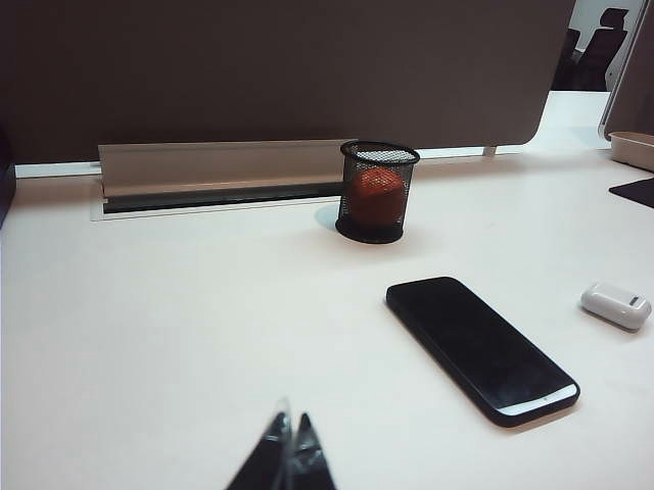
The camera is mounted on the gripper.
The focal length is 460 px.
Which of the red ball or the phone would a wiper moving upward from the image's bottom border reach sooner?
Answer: the phone
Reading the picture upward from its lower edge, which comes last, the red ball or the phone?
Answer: the red ball
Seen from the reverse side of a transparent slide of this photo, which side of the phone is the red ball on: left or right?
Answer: right
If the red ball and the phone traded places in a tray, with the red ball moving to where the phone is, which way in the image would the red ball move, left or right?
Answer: right
